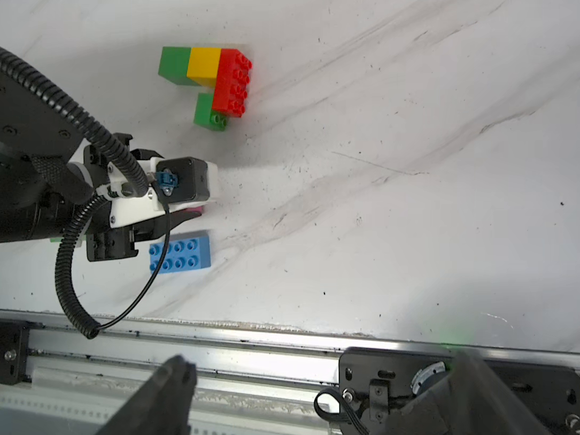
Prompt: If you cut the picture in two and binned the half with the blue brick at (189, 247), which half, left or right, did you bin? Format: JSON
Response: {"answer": "left"}

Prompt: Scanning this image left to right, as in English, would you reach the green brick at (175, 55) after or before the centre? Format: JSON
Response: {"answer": "before"}

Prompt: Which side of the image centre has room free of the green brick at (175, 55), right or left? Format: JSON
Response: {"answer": "right"}

